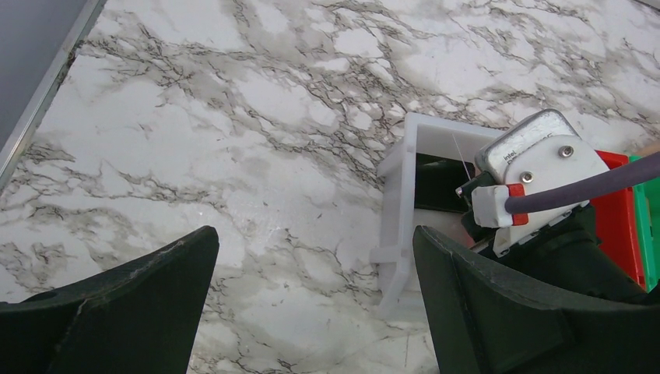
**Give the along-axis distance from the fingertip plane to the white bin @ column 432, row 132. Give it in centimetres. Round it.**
Approximately 16 cm.

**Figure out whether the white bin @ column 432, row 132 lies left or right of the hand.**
Right.

